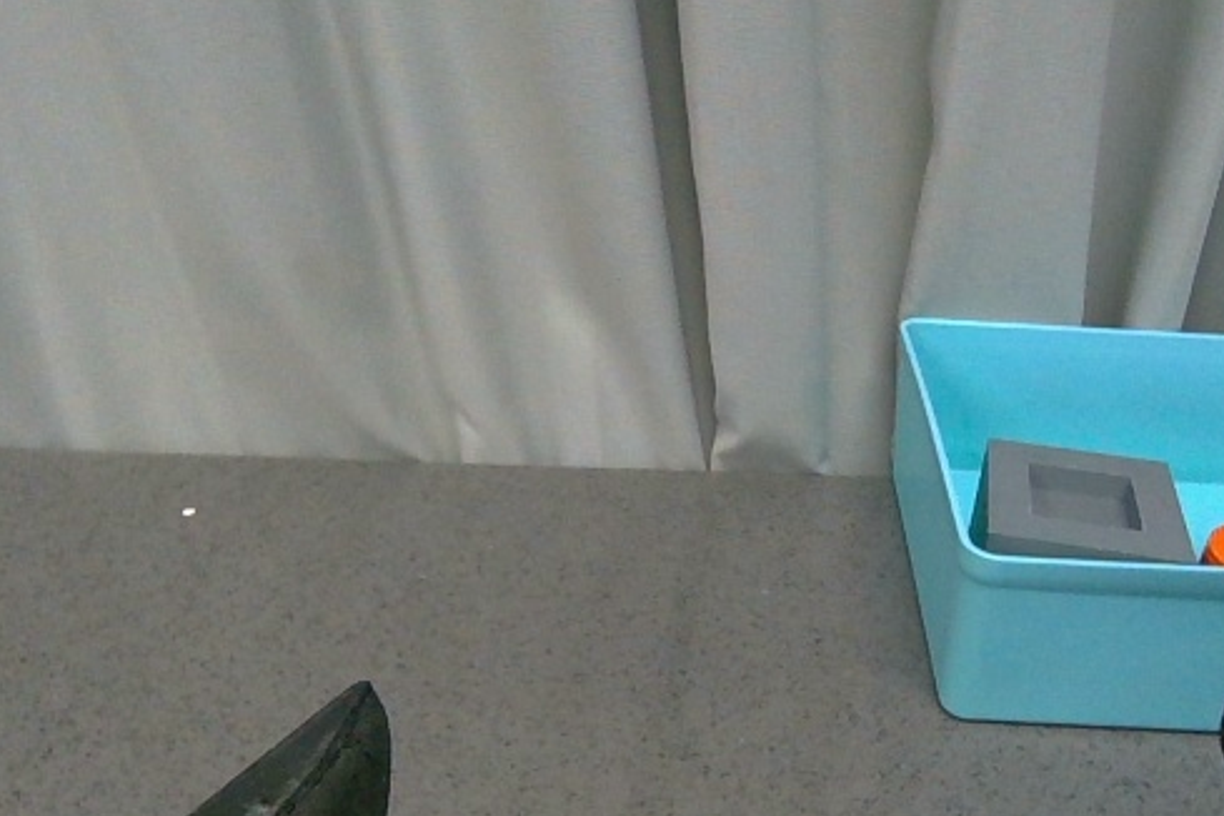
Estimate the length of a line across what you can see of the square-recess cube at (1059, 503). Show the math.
Actual size ≈ 9.5 cm
Endpoints: (976, 492), (1184, 521)
Apparent size = sqrt((1184 - 976)^2 + (521 - 492)^2) = 210 px
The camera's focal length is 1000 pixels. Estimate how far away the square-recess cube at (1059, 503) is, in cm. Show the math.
Distance from the camera = focal length * actual size / apparent size = 1000 * 9.5 / 210 = 45.2 cm
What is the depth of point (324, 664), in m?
0.487
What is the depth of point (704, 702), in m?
0.475
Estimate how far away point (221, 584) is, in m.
0.537
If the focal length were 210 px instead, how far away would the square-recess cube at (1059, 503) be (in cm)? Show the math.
Distance from the camera = focal length * actual size / apparent size = 210 * 9.5 / 210 = 9.5 cm
